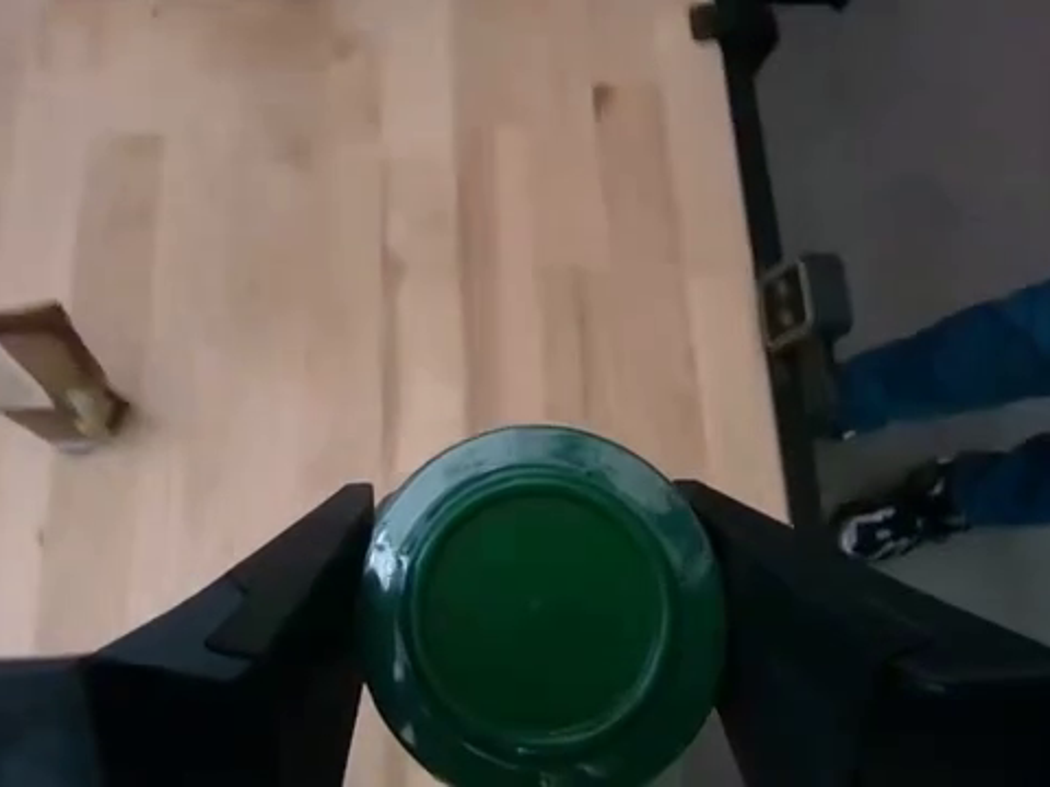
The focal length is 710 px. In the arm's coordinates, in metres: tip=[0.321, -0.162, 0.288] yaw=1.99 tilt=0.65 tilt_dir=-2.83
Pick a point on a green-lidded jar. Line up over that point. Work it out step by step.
Green-lidded jar: pixel (543, 602)
Going straight down, the gripper lands at: (515, 524)
Error right in the image ≈ -0.001 m
Error up in the image ≈ -0.013 m
Image right, in the arm's axes = (cos(yaw), sin(yaw)) = (cos(1.99), sin(1.99)) = (-0.407, 0.913)
Image up, in the arm's axes = (-sin(yaw), cos(yaw)) = (-0.913, -0.407)
Move = error right · image right + error up · image up = -0.001 · (-0.407, 0.913) + (-0.013) · (-0.913, -0.407) = (0.012, 0.004) m
Goal = tip + move = (0.321, -0.162) + (0.012, 0.004) = (0.333, -0.158) m
Distance to move = √(0.012² + 0.004²) = 0.013 m
Lined up before moving (within 0.02 m)? 0.013 < 0.02, so yes
